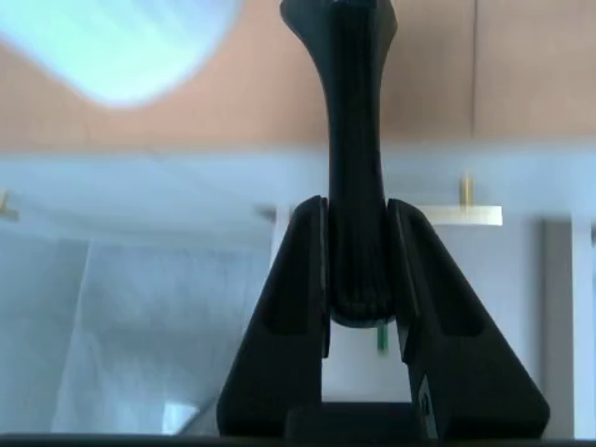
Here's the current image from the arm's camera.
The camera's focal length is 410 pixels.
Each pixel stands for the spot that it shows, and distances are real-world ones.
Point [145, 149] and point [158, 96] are 4.0 cm apart.
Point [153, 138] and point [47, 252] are 108.0 cm apart.
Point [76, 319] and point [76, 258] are 19.1 cm apart.
